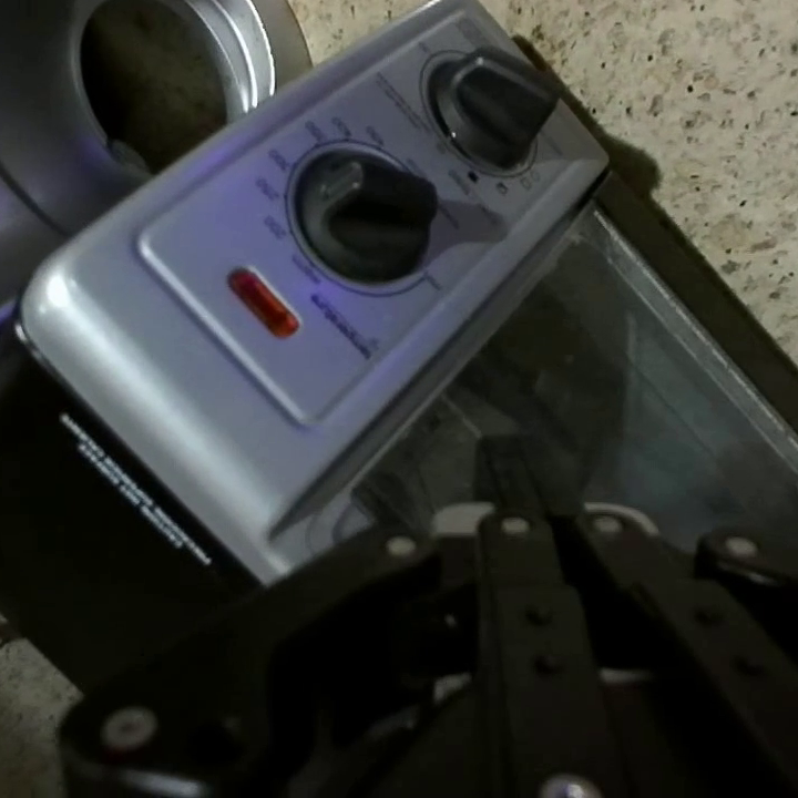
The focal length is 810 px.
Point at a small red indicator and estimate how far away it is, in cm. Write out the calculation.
Location: (251, 289)
Edges: (234, 271), (292, 334)
Size in pixels = √((292 - 234)² + (334 - 271)²) = 86 px
True size ≈ 2.0 cm
Distance from the camera = focal length · true size / size in pixels = 810 · 2.0 / 86 = 18.8 cm
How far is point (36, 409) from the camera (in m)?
0.208
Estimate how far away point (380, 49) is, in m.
0.235
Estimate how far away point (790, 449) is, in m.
0.318
